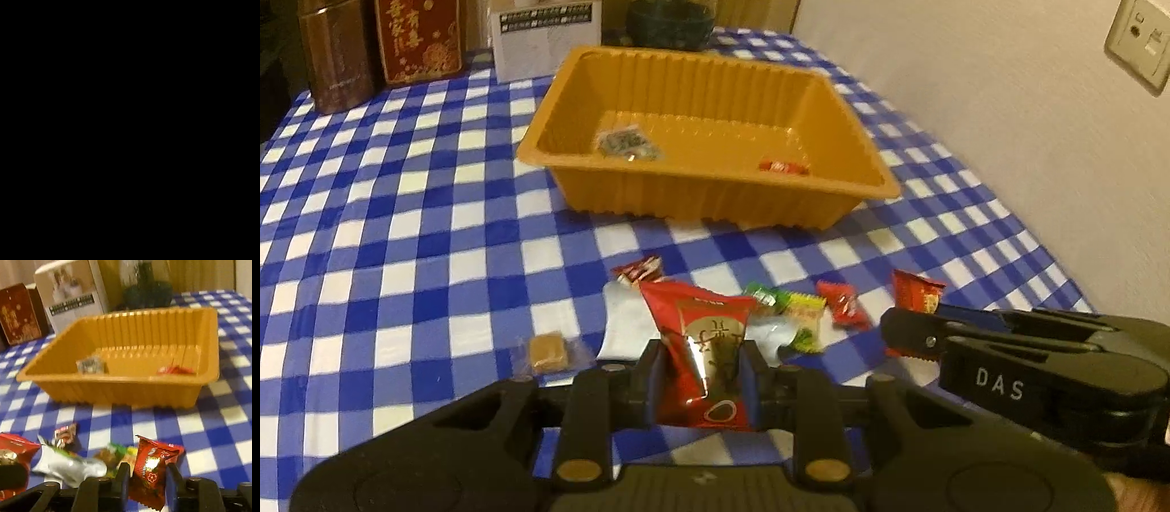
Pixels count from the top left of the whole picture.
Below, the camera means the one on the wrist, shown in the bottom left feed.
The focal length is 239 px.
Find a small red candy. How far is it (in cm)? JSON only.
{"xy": [153, 471], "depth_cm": 13.7}
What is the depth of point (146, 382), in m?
0.25
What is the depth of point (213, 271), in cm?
60.6
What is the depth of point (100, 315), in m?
0.43
